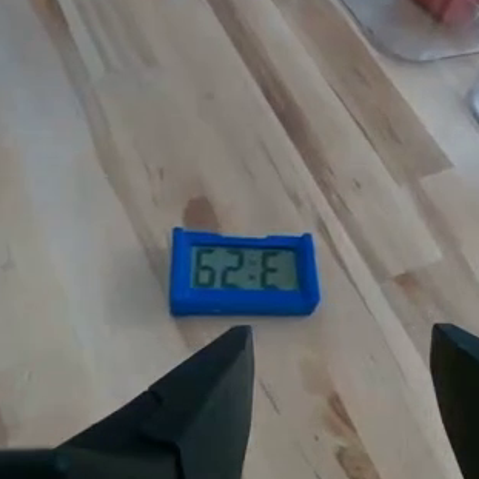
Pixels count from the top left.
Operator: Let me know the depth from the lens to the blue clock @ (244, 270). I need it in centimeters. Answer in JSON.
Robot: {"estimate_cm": 21.4}
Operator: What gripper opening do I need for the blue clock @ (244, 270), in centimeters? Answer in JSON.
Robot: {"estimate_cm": 3.4}
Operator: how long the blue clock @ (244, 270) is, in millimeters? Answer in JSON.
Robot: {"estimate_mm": 63}
